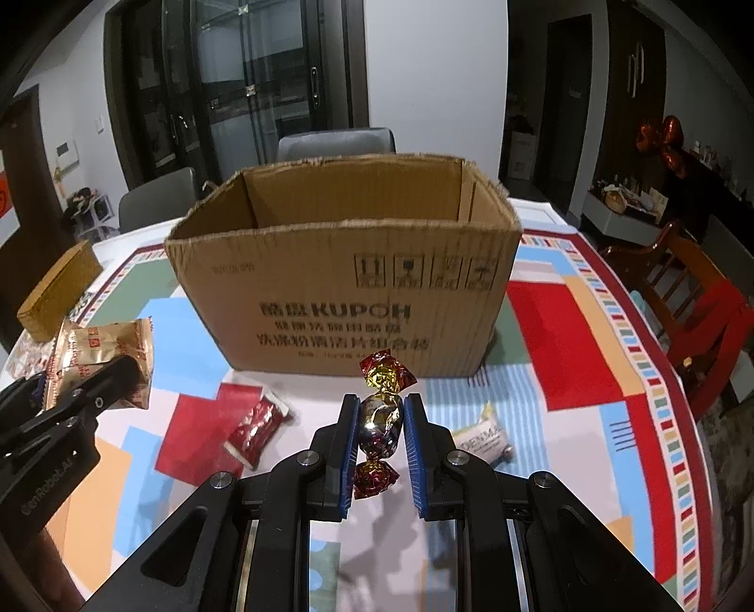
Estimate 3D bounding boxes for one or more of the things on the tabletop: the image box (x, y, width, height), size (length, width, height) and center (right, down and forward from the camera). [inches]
red candy packet: [223, 389, 69, 81]; [2.5, 1.4, 0.7]; [-3.8, 3.8, 8.1] in

